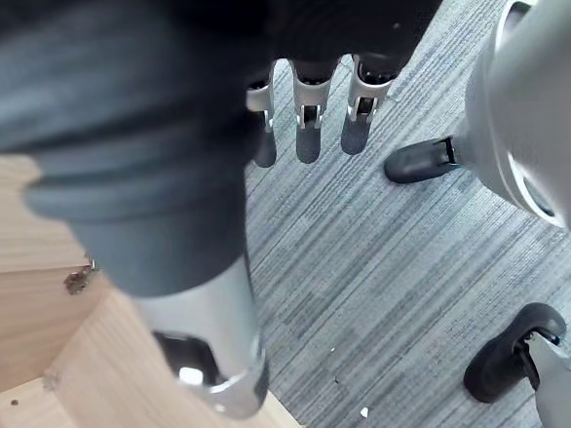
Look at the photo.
Find the difference in distance from the camera, pixel (503, 294) versus pixel (236, 259). Give it in m. Round it. Number only.
0.41
Find the difference in distance from the camera, pixel (487, 8) versus pixel (214, 338). Give it in m. Round it. Number only.
0.45
From this vantage point, how far off is pixel (478, 300)? Give it in m. Round it. Number only.
0.50
How far off is pixel (478, 300) from pixel (236, 259)? Give it in m. Round it. Number only.
0.56
How far into the scene is pixel (501, 415), counting from the camera? Give it in m. Round it. Number only.
0.48
In this picture, how far from the camera is pixel (478, 209)? Give it in m. Round it. Number only.
0.52
Please give distance of pixel (503, 294) from pixel (501, 415). Give it in m. Round it. Number only.
0.20
